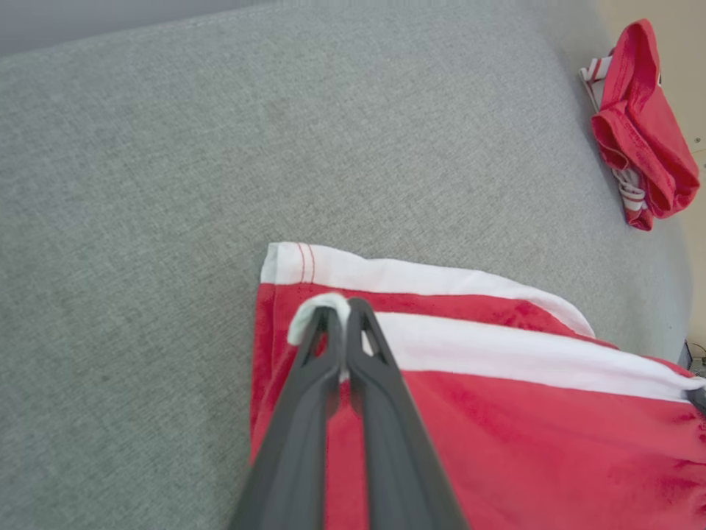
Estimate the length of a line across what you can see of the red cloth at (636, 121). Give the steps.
Actual size ≈ 16.1 cm
Edges: (613, 50), (667, 216)
Apparent size = sqrt((667 - 613)^2 + (216 - 50)^2) = 175 px
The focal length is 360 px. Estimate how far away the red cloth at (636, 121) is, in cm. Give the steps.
Distance = focal length * actual size / apparent size = 360 * 16.1 / 175 = 33.1 cm
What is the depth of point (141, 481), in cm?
12.4
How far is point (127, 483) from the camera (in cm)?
12.2
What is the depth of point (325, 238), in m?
0.178
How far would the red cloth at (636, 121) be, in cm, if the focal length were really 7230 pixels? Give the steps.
Distance = focal length * actual size / apparent size = 7230 * 16.1 / 175 = 665.2 cm
